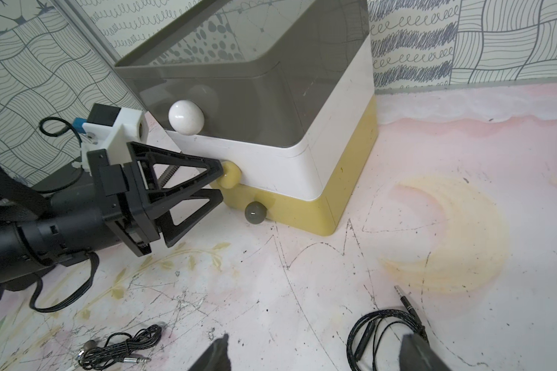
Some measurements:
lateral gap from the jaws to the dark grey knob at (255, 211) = Left by 7.8 centimeters.
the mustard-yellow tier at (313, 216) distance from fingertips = 20.5 centimeters.
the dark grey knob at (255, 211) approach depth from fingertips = 22.8 centimeters.
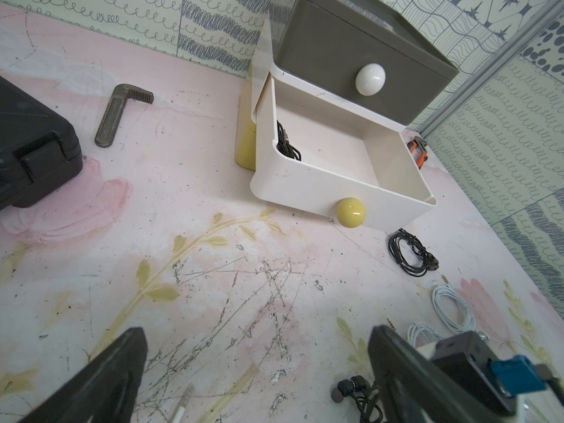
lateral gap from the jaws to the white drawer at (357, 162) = Right by 14.6 centimeters.
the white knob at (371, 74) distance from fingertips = 26.0 centimeters.
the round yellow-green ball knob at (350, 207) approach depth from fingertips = 14.5 centimeters.
